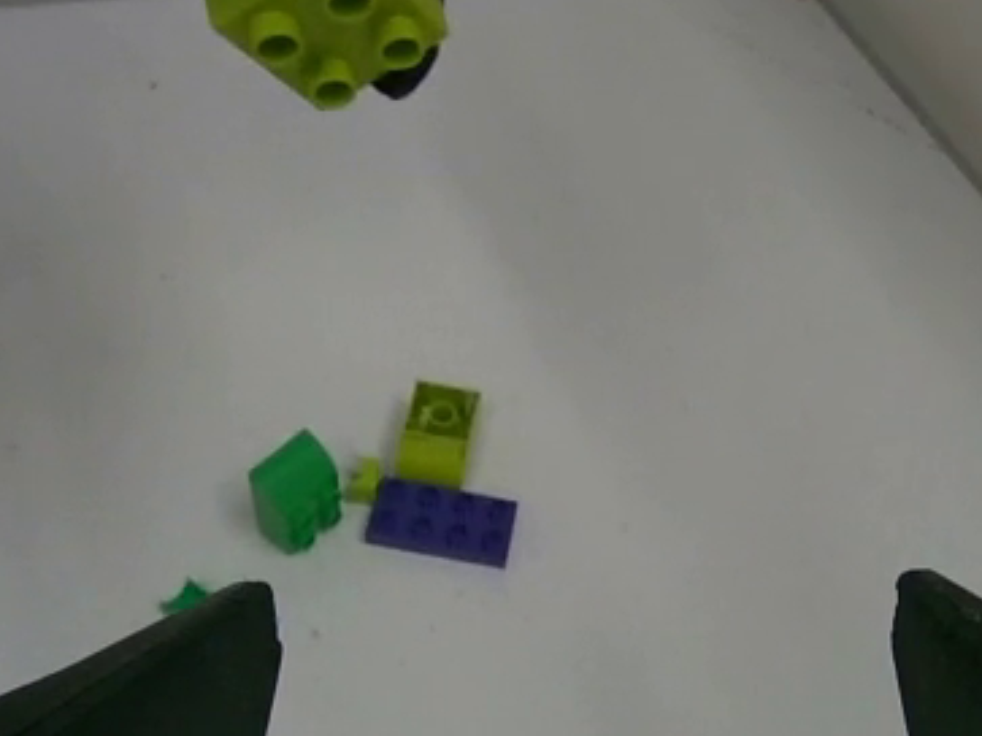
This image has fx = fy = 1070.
if the lime green lego at column 355, row 17 stays where it is, does the gripper have to go left to line up with it?
=> Yes
Quick one: is the gripper right or left of the purple brick at column 415, row 518 in the frame?
=> Right
As the frame is displayed, does the lime green lego at column 355, row 17 sit down or up from the purple brick at column 415, row 518?
=> Up
Is the purple brick at column 415, row 518 closer to the camera or farther from it than the lime green lego at column 355, row 17?
=> Farther
